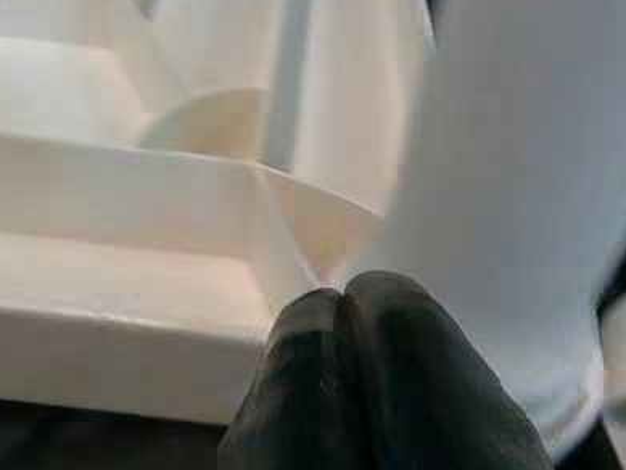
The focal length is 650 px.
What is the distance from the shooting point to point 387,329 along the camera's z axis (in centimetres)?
7.1

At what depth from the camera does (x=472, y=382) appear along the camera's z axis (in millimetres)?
66

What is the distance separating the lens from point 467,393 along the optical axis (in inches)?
2.52

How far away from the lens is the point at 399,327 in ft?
0.230

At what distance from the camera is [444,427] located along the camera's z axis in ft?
0.198

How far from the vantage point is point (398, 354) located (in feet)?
0.224

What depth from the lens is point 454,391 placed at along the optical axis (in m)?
0.064

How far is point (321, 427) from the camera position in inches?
2.59

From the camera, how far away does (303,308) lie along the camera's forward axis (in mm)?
84
